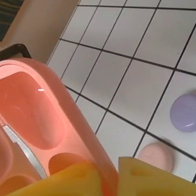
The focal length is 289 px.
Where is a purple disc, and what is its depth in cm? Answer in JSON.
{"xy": [190, 112], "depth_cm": 35.0}
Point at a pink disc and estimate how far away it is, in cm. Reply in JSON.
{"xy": [156, 156], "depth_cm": 35.9}
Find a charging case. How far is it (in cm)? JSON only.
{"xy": [17, 130], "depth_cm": 9.9}
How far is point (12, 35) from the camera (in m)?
0.755
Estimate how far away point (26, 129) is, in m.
0.098
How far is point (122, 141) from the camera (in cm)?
44.0
